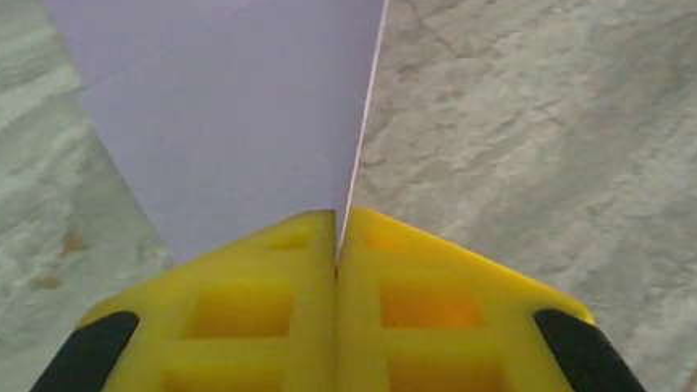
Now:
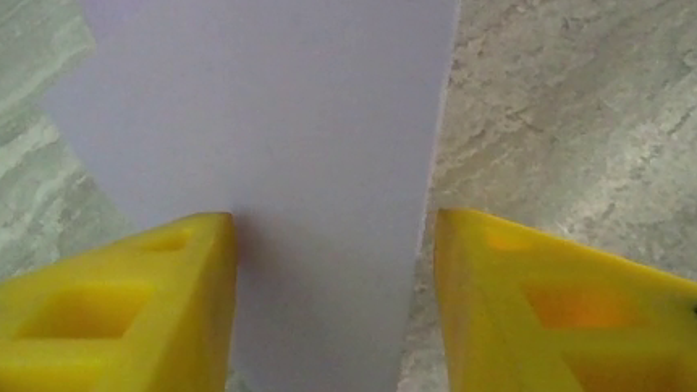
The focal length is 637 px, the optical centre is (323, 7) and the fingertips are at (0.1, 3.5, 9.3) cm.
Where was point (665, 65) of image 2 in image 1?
[668, 76]
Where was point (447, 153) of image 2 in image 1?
[479, 136]
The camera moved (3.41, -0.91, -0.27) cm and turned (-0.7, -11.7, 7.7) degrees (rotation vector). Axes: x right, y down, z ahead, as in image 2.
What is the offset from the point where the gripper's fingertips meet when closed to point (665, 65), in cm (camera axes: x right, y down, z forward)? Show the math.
Same point in image 1: (668, 76)
Lens distortion: small
Without the rotation = (668, 76) rotated by (0.7, 11.7, -7.7) degrees = (866, 14)
Disparity in x = 866 - 665 = 201 px
Pixels from centre = 866 - 323 = 543 px
Depth = (focal length * move right - pixels from centre * move ahead) / disparity = (637 * 3.41 - 543 * (-0.27)) / 201 = (2172.17 - (-146.61)) / 201 = 2318.78 / 201 = 11.5 cm
Right of the camera = (x - centre x) * depth / focal length = (665 - 323) * 11.5 / 637 = 6.2 cm
Down from the camera = (y - centre y) * depth / focal length = (65 - 7) * 11.5 / 637 = 1.0 cm
From the fingertips = (right, down, depth) - fingertips = (6.2, 1.0, 11.5) - (0.1, 3.5, 9.3) = (6.1, -2.5, 2.2) cm
If I closed now, would that point be between the fingertips? no
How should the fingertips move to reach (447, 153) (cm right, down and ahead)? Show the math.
Same point in image 1: (479, 136)
Lens distortion: small
Without the rotation = (479, 136) rotated by (0.7, 11.7, -7.7) degrees = (643, 105)
Disparity in x = 643 - 447 = 196 px
Pixels from centre = 643 - 323 = 320 px
Depth = (focal length * move right - pixels from centre * move ahead) / disparity = (637 * 3.41 - 320 * (-0.27)) / 196 = (2172.17 - (-86.4)) / 196 = 2258.57 / 196 = 11.5 cm
Right of the camera = (x - centre x) * depth / focal length = (447 - 323) * 11.5 / 637 = 2.2 cm
Down from the camera = (y - centre y) * depth / focal length = (153 - 7) * 11.5 / 637 = 2.6 cm
From the fingertips = (right, down, depth) - fingertips = (2.2, 2.6, 11.5) - (0.1, 3.5, 9.3) = (2.1, -0.9, 2.2) cm
If I closed now, would that point be between the fingertips? no
